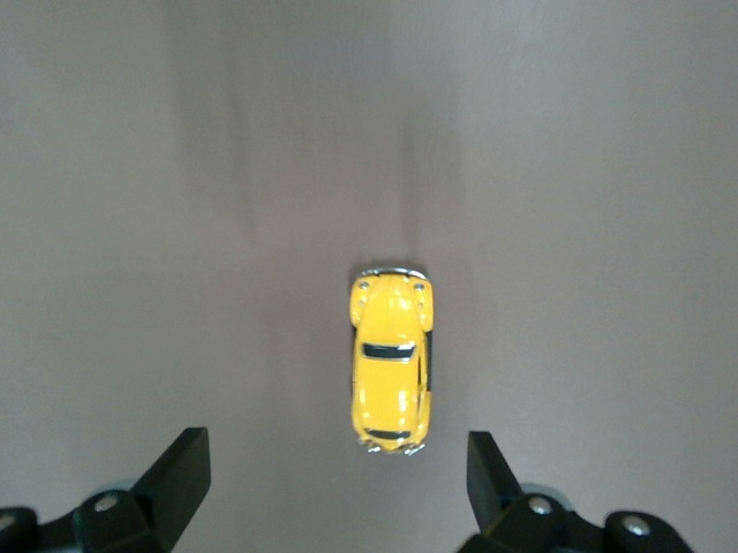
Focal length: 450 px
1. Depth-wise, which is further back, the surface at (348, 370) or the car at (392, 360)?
The surface at (348, 370)
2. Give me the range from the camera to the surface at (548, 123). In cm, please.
About 23.1 centimeters
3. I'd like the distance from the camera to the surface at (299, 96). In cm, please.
About 24.6 centimeters
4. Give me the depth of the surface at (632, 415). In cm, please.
About 25.5 centimeters
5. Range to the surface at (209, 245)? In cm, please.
About 27.1 centimeters
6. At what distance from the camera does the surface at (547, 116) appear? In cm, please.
About 23.1 centimeters
